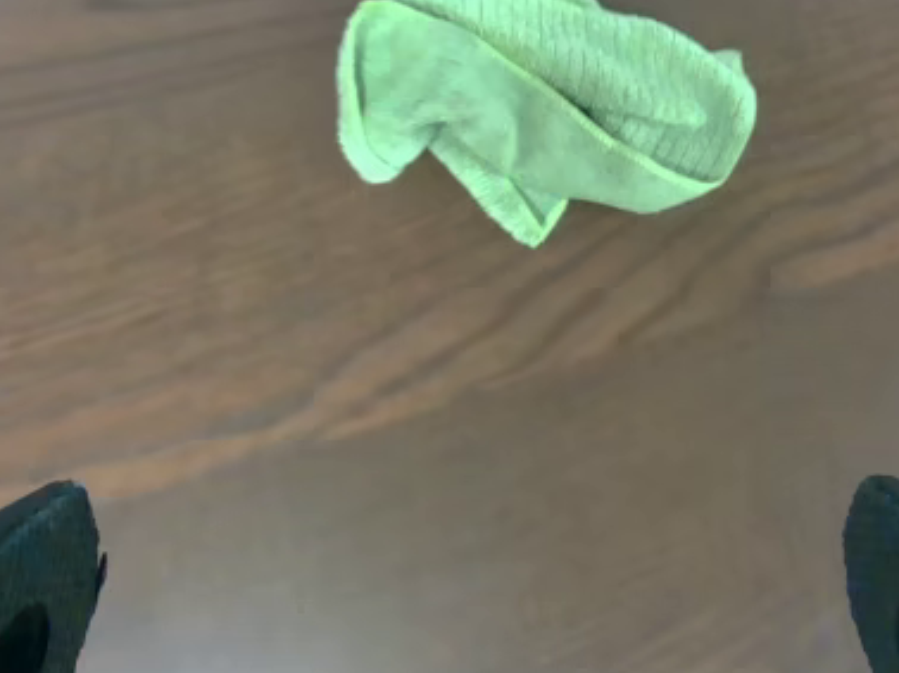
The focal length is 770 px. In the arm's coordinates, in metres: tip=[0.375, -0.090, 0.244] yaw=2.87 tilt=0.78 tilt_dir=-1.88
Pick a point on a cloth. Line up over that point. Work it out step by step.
Cloth: at (564, 101)
Where the gripper would land: (442, 536)
Gap right in the image ≈ 0.056 m
Gap up in the image ≈ 0.192 m
Image right, in the arm's axes = (cos(yaw), sin(yaw)) = (cos(2.87), sin(2.87)) = (-0.963, 0.268)
Image up, in the arm's axes = (-sin(yaw), cos(yaw)) = (-0.268, -0.963)
Move = gap right × image right + gap up × image up = 0.056 × (-0.963, 0.268) + 0.192 × (-0.268, -0.963) = (-0.105, -0.170) m
New position = tip + move = (0.375, -0.090) + (-0.105, -0.170) = (0.270, -0.260) m
Length of the move = √((-0.105)² + (-0.170)²) = 0.200 m
Lined up before moving (within 0.02 m)? 0.200 ≥ 0.02, so no
